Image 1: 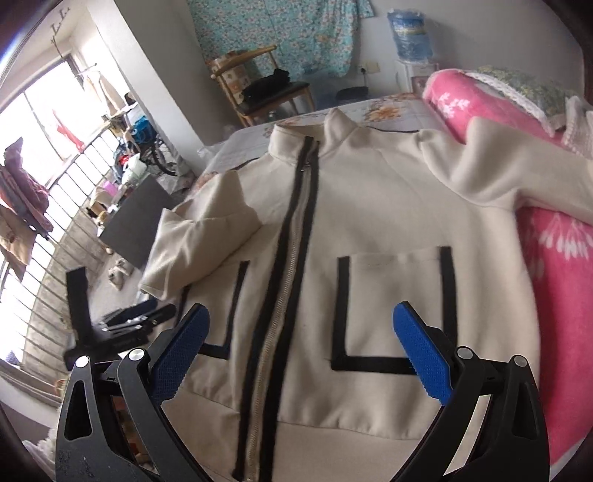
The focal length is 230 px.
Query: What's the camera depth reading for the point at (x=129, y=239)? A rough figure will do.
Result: The camera sees the point at (x=129, y=239) at a depth of 1183 millimetres.
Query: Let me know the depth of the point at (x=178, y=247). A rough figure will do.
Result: The camera is separated from the point at (x=178, y=247) by 294 millimetres.
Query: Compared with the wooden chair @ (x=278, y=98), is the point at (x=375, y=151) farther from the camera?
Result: No.
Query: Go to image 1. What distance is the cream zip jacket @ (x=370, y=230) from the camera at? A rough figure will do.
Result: Relative to the camera, the cream zip jacket @ (x=370, y=230) sits at a depth of 253 millimetres.
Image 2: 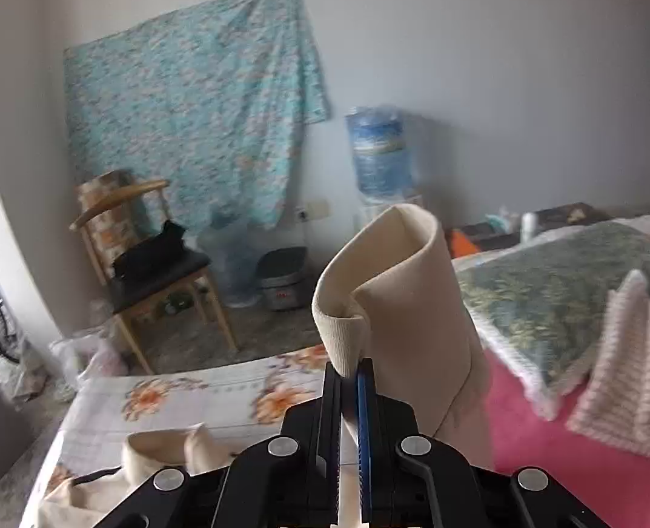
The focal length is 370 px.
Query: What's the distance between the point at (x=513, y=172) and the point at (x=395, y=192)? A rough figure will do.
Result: The point at (x=513, y=172) and the point at (x=395, y=192) are 714 millimetres apart.
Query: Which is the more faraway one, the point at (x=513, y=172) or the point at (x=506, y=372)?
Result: Between the point at (x=513, y=172) and the point at (x=506, y=372), the greater distance from the camera belongs to the point at (x=513, y=172).
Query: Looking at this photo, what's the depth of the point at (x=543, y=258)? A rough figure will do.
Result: The point at (x=543, y=258) is at a depth of 502 millimetres.
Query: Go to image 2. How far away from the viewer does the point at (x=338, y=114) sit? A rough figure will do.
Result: Measured from the camera, the point at (x=338, y=114) is 1614 millimetres away.
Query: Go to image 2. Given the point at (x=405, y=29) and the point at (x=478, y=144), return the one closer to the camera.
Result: The point at (x=405, y=29) and the point at (x=478, y=144) differ in depth, and the closer of them is the point at (x=405, y=29).
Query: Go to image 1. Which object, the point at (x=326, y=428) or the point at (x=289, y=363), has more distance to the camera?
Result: Out of the point at (x=326, y=428) and the point at (x=289, y=363), the one further from the camera is the point at (x=289, y=363).
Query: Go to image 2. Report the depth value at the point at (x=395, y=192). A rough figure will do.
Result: Relative to the camera, the point at (x=395, y=192) sits at a depth of 1577 millimetres.
